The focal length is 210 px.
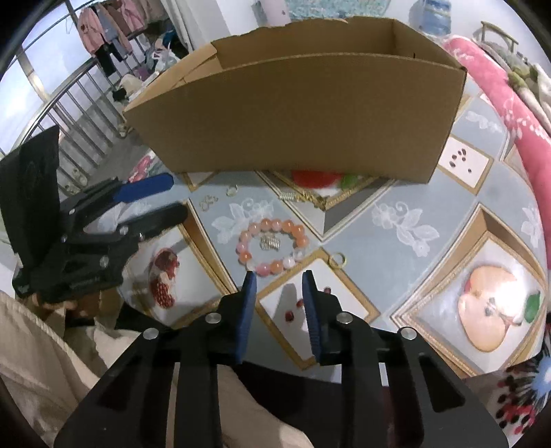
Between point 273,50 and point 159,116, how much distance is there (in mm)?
224

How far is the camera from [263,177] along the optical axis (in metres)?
0.20

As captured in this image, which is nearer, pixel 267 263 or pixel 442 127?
pixel 442 127

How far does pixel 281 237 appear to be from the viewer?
0.547 ft

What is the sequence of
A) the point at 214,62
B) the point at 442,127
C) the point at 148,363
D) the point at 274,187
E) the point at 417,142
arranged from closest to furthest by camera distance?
the point at 148,363
the point at 442,127
the point at 417,142
the point at 274,187
the point at 214,62

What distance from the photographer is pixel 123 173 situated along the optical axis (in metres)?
1.27

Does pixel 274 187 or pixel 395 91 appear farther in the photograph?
pixel 274 187

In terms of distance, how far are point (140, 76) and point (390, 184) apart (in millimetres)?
2084

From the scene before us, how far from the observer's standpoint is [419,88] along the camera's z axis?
83 mm

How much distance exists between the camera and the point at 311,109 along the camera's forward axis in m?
0.12

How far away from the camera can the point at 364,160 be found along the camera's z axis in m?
0.15

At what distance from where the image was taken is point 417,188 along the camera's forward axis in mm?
156

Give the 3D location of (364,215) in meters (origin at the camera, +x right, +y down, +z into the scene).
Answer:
(0.066, -0.009, 0.159)

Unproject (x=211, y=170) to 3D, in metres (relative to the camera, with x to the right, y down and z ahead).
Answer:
(-0.080, -0.064, 0.227)

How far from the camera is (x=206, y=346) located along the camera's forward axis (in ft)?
0.20

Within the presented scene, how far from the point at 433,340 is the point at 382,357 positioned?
8.1 cm

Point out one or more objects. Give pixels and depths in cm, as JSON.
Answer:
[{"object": "table", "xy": [362, 234], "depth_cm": 15.2}, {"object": "cardboard box", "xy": [303, 114], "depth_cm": 13.0}]

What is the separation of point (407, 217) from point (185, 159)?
0.23 meters
